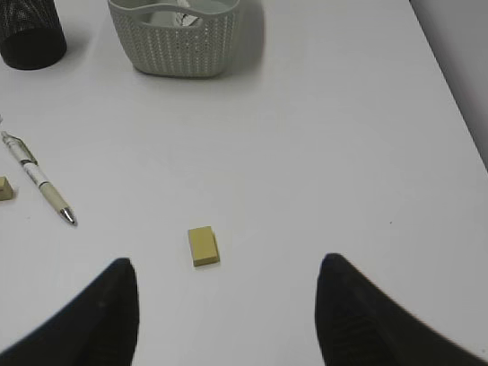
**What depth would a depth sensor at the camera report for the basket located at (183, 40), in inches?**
18.8 in

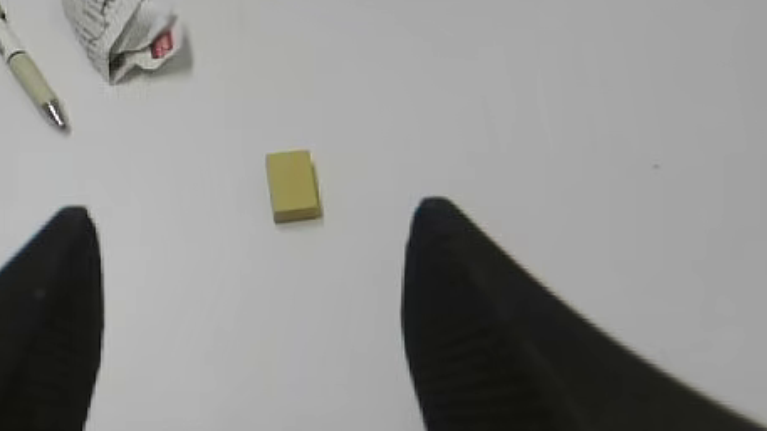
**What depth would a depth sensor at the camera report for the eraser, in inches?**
14.9 in

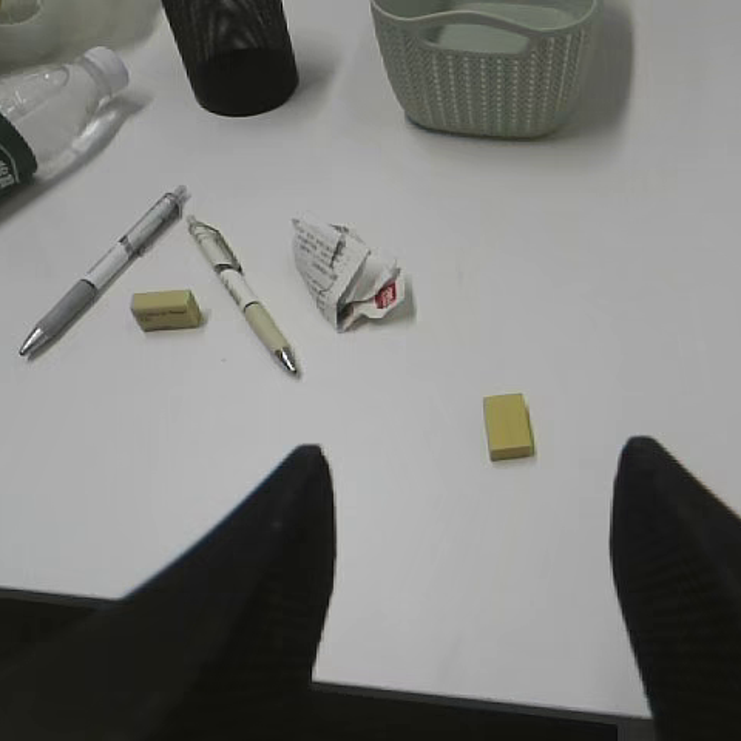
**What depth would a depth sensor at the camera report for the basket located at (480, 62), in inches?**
18.7 in

